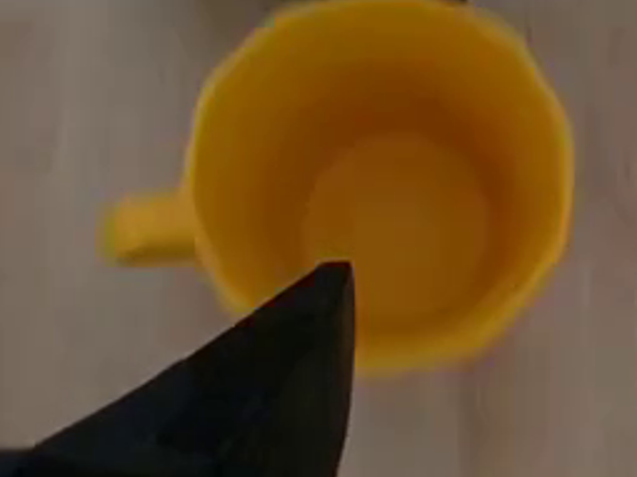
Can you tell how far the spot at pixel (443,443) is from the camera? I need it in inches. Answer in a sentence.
In this image, the depth of the spot at pixel (443,443) is roughly 10.6 in.
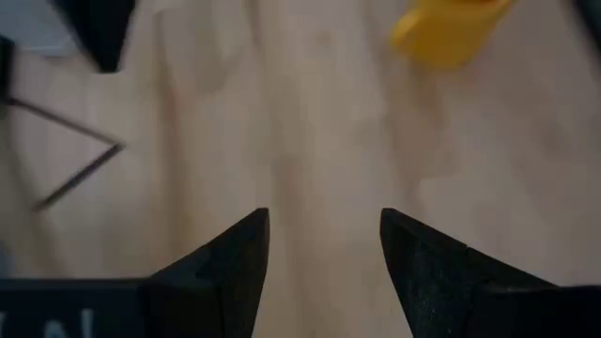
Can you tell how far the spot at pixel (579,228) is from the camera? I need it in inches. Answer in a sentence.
In this image, the depth of the spot at pixel (579,228) is roughly 10.6 in.
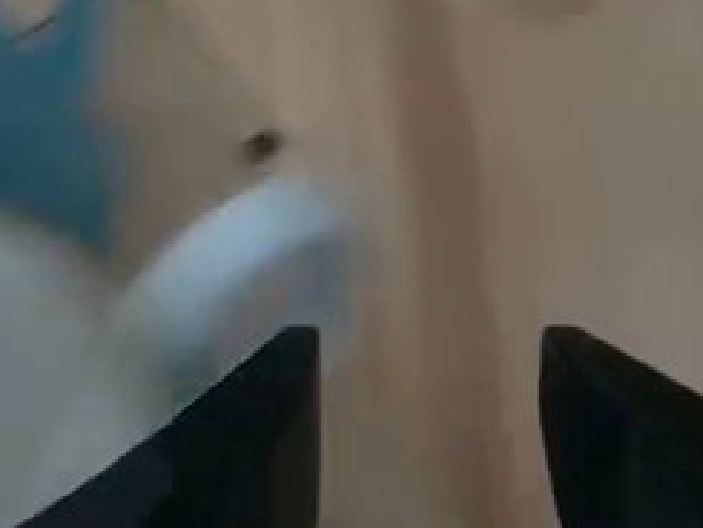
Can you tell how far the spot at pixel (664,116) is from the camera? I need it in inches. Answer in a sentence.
In this image, the depth of the spot at pixel (664,116) is roughly 15.5 in.
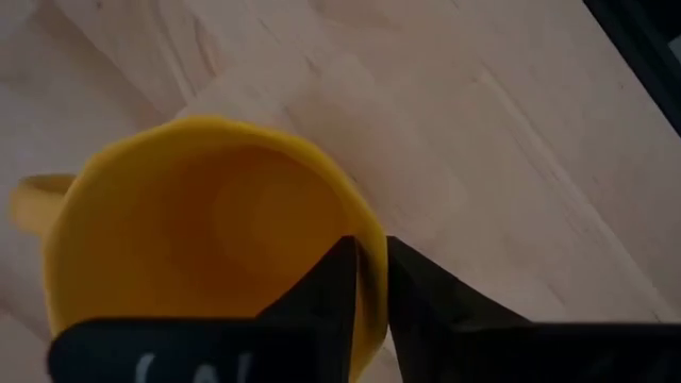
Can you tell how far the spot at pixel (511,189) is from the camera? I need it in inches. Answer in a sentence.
In this image, the depth of the spot at pixel (511,189) is roughly 7.4 in.
